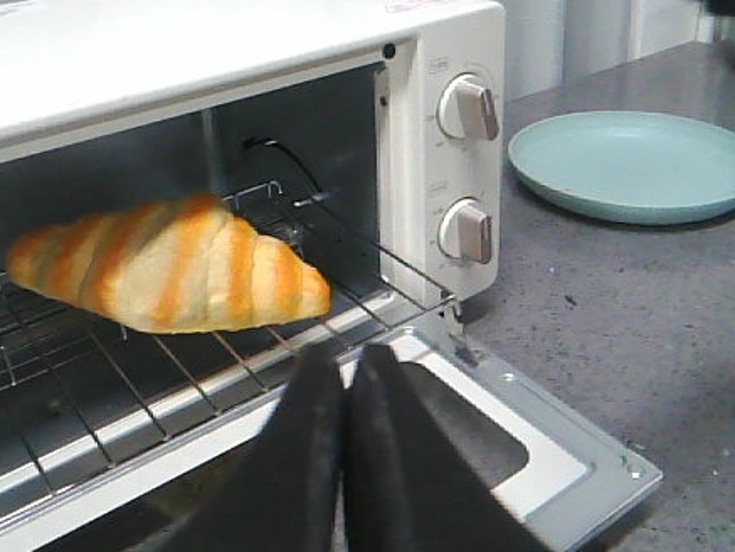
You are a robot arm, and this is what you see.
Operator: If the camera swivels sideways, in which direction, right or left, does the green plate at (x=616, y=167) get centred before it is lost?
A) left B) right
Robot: B)
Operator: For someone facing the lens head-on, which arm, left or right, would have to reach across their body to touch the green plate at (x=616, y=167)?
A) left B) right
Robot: B)
